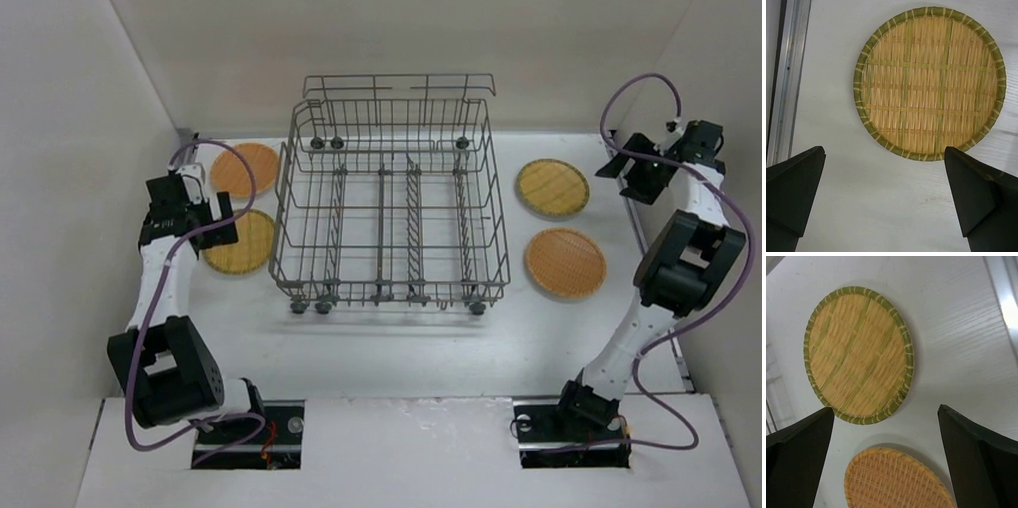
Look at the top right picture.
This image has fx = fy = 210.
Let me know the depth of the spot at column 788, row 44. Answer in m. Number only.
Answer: 0.311
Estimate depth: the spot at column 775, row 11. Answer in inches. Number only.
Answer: 12.0
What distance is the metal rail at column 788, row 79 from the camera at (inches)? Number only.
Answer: 12.3
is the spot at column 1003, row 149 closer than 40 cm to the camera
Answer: Yes.
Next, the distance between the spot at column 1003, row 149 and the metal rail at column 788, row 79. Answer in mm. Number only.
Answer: 323
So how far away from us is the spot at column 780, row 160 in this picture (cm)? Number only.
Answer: 33.0
